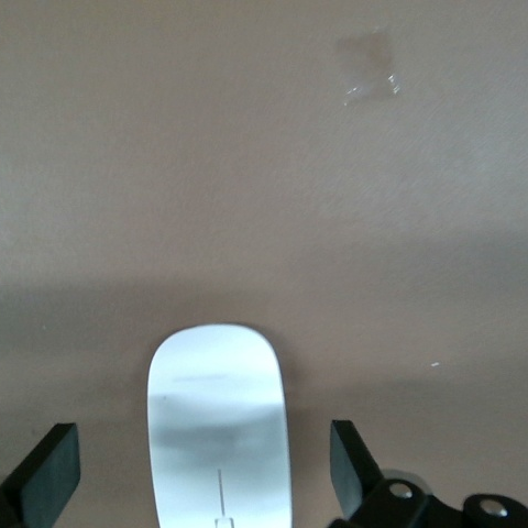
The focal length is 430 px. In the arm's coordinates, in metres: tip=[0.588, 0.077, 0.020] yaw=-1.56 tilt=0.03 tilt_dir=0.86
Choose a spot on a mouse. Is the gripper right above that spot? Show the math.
Mouse: at (219, 418)
Going straight down, the gripper lands at: (209, 413)
Offset right in the image ≈ 0.004 m
Offset up in the image ≈ -0.002 m
Image right, in the arm's axes = (cos(yaw), sin(yaw)) = (cos(-1.56), sin(-1.56)) = (0.011, -1.000)
Image up, in the arm's axes = (-sin(yaw), cos(yaw)) = (1.000, 0.011)
Move = offset right × image right + offset up × image up = 0.004 × (0.011, -1.000) + (-0.002) × (1.000, 0.011) = (-0.002, -0.004) m
Goal = tip + move = (0.588, 0.077) + (-0.002, -0.004) = (0.586, 0.073) m
Length of the move = √((-0.002)² + (-0.004)²) = 0.004 m
Lined up (within 0.02 m)? 0.004 < 0.02, so yes
